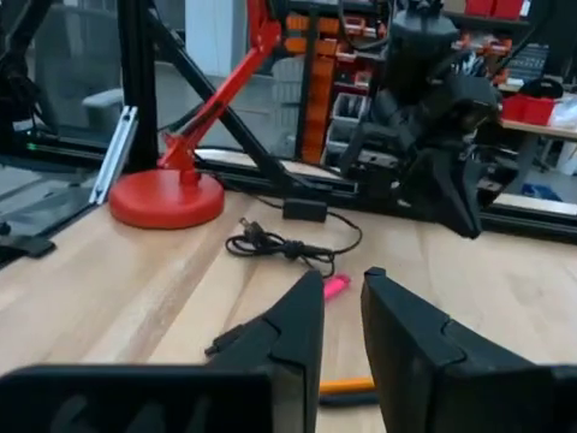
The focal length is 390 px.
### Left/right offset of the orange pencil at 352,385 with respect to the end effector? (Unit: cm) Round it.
right by 3 centimeters

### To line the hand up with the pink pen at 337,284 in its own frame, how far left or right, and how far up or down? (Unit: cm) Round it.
right by 2 centimeters; down by 14 centimeters

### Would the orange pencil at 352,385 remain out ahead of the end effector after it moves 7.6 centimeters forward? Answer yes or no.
yes

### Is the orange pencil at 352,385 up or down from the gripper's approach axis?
down

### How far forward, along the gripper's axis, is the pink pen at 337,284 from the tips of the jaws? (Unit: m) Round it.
0.25 meters

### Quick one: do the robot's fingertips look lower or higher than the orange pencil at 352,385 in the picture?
higher

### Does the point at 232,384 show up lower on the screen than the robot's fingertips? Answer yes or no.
yes

